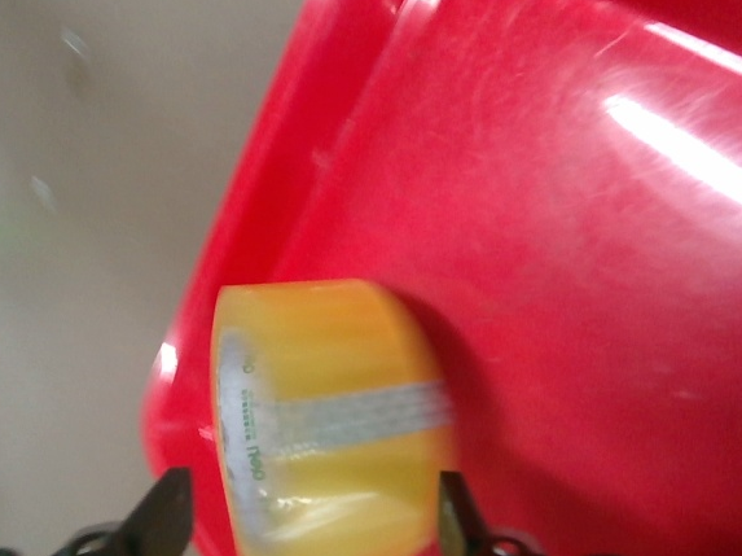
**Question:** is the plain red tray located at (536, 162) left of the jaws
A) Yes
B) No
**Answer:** B

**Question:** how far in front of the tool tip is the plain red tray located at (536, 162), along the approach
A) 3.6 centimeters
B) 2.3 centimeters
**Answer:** B

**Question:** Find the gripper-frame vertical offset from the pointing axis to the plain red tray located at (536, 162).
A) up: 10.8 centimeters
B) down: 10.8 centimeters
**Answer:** A

